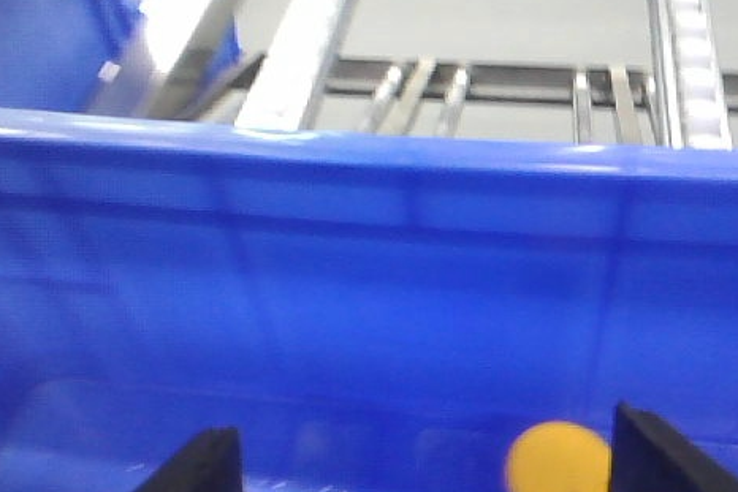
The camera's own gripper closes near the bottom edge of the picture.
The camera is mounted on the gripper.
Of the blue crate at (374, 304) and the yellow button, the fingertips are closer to the yellow button.
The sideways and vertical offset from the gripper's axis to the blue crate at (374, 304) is 0.7 inches to the left and 2.1 inches down.
